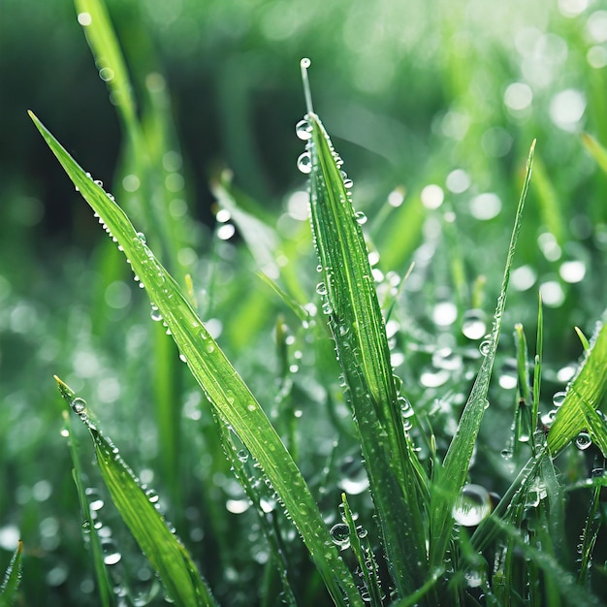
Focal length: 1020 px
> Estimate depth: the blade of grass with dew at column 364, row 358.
9.6 cm
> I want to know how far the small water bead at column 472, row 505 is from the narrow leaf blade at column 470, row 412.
1.0 cm
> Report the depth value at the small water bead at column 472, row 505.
10.0 cm
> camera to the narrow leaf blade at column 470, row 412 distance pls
9.7 cm
